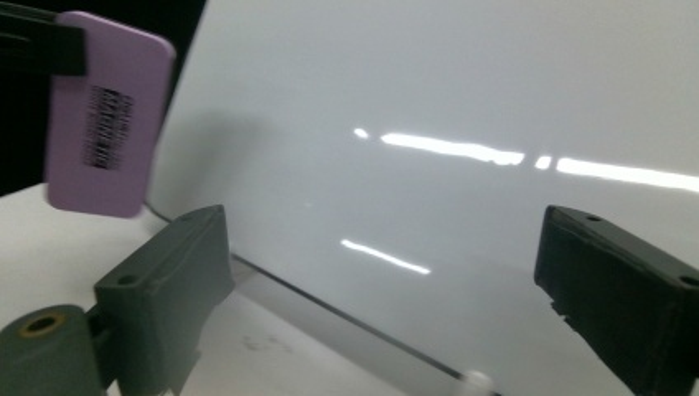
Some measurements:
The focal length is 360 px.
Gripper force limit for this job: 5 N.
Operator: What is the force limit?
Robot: The gripper force limit is 5 N.
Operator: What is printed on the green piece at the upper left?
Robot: The piece at the upper left is purple, not green, and it has a black-and-white printed label that looks like a barcode.
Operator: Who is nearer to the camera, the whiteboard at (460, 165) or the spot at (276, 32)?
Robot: the whiteboard at (460, 165)
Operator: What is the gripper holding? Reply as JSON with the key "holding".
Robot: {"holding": null}
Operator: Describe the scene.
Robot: A glossy, pale grey-white panel fills much of the view, with bright streaks of light reflected in it. Two dark gripper fingers reach in from the left and right edges. A purple piece with a black-and-white printed label is at the upper left, above a white surface.
